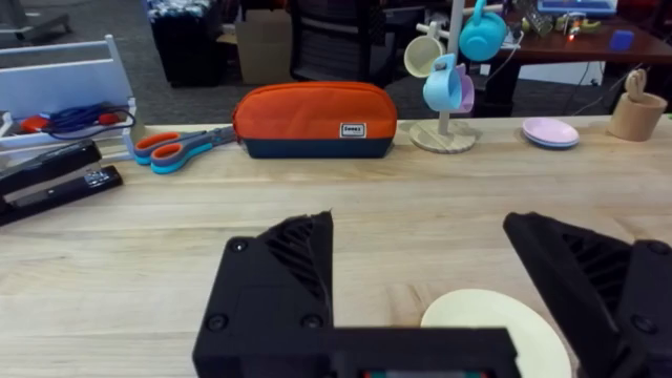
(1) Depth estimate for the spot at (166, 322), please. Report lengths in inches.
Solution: 13.5 in.
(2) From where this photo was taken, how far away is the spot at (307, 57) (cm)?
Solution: 179.6 cm.
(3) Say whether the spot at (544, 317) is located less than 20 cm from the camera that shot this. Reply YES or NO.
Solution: NO.
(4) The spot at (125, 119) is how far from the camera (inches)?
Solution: 23.3 in.
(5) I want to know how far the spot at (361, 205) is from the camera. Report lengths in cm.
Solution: 47.5 cm.
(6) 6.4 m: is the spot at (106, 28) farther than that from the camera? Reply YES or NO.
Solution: NO.
